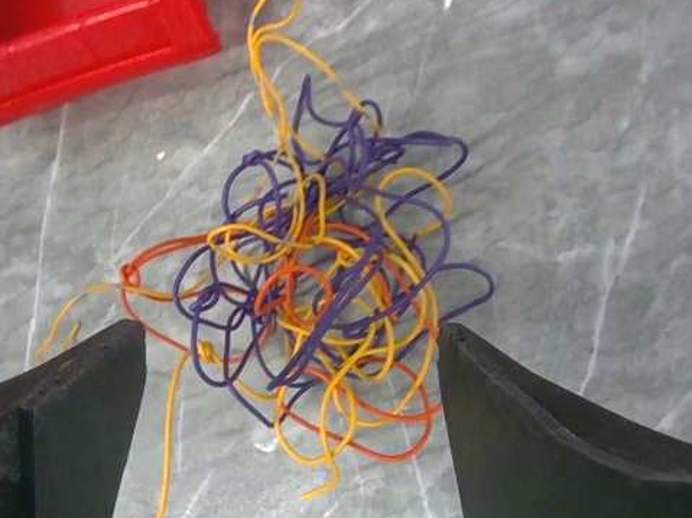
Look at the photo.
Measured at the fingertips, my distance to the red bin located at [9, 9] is 220 millimetres.
